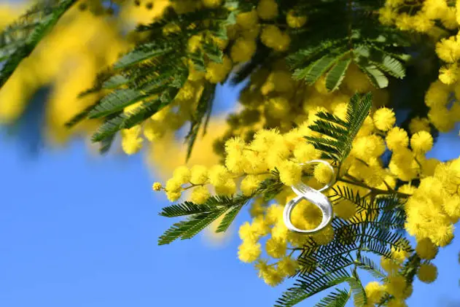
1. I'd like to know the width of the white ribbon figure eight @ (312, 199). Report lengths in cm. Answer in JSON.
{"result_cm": 1.6}
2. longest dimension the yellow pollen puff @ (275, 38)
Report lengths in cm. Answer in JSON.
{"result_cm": 1.2}
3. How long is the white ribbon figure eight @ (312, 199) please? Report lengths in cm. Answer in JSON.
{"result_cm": 2.6}
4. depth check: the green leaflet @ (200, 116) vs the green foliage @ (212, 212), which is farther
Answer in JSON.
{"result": "green leaflet"}
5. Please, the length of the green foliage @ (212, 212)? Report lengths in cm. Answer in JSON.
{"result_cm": 4.5}
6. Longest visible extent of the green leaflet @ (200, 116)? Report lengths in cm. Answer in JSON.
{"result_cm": 3.0}
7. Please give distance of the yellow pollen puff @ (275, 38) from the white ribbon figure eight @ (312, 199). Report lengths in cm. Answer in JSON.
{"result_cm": 7.9}
